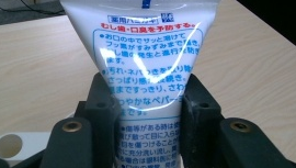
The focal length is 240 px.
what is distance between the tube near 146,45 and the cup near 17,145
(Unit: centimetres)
approximately 15.6 centimetres
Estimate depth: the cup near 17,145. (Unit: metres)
approximately 0.182 metres
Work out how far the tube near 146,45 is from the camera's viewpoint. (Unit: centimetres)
approximately 8.5 centimetres
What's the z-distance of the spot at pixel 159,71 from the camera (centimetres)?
approximately 8.5 centimetres
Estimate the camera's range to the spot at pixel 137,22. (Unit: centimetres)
approximately 8.5 centimetres
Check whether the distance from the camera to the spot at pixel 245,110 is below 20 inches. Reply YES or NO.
YES
